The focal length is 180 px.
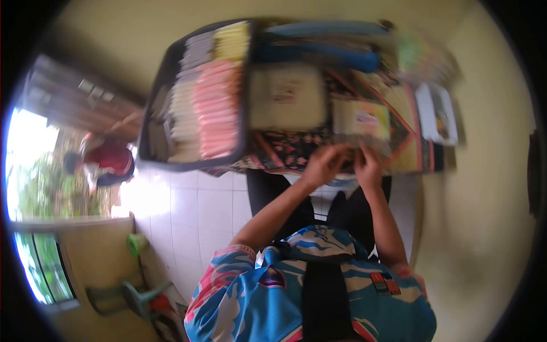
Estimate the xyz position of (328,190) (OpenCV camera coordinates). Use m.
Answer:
(0.354, 0.115, 1.115)

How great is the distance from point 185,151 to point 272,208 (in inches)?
11.30

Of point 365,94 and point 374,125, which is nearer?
point 374,125

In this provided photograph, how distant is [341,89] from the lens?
480mm

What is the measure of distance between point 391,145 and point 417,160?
0.400 ft

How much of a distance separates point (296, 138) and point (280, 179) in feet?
1.18

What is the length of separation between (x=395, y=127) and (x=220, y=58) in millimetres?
564

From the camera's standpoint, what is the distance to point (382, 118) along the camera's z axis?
426 mm

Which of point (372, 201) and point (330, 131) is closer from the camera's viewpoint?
point (372, 201)

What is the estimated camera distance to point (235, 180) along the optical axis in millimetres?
1231

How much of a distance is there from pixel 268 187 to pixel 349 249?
0.43 m

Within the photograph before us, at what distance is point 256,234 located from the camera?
1.354 ft

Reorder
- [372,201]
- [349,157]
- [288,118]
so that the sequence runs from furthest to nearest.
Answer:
1. [288,118]
2. [349,157]
3. [372,201]

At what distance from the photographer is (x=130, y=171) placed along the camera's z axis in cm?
126.6

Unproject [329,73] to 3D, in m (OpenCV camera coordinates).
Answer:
(0.174, -0.315, 0.473)

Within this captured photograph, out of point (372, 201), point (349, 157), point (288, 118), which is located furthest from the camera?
point (288, 118)

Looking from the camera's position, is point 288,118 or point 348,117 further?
point 288,118

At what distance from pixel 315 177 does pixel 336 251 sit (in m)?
0.18

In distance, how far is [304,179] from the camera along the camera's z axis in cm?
42.8

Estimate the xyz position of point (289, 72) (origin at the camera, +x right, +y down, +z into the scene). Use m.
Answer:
(0.047, -0.321, 0.496)

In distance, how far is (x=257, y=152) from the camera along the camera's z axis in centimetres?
48.8

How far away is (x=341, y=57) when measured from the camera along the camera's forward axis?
0.44 meters

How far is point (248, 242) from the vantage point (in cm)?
40.9
